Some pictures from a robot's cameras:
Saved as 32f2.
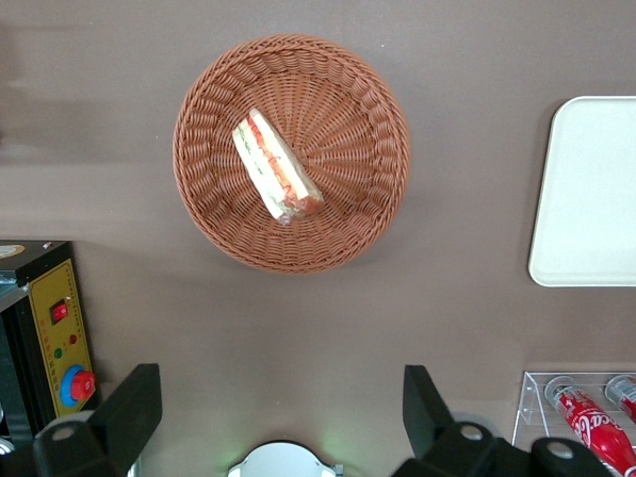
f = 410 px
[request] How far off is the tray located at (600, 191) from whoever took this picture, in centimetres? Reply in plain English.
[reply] The z-distance from the camera to the tray located at (600, 191) is 56.8 cm.
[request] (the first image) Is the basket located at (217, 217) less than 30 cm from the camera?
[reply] no
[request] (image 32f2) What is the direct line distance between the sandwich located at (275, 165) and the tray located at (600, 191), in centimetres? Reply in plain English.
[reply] As the crow flies, the sandwich located at (275, 165) to the tray located at (600, 191) is 44.9 cm.
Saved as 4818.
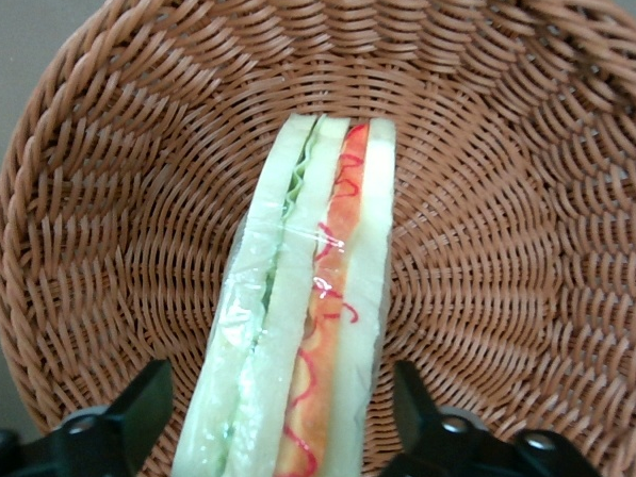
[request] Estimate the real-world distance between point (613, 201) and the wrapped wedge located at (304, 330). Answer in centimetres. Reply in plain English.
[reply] Measured point to point, point (613, 201) and the wrapped wedge located at (304, 330) are 14.7 cm apart.
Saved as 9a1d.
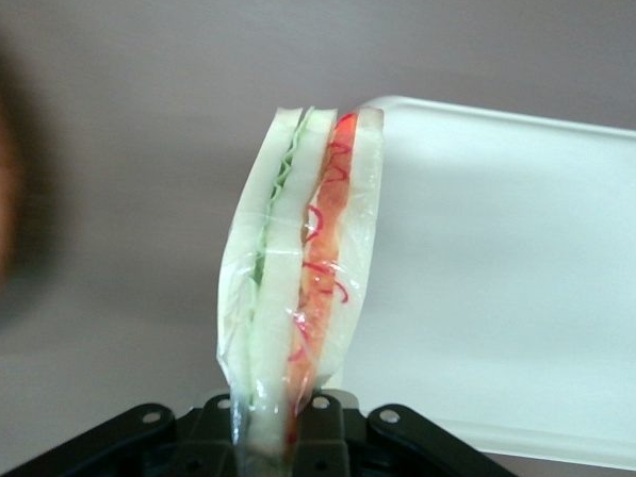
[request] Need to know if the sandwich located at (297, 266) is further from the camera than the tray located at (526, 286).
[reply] no
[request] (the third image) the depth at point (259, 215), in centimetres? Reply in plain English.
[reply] Measured from the camera, point (259, 215) is 13.1 cm away.
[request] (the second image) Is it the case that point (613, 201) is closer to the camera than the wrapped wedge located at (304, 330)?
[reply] no
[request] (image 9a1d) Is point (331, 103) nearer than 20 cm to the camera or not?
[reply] no
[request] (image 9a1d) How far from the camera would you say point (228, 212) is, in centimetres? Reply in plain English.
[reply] The camera sees point (228, 212) at a depth of 28.8 cm.
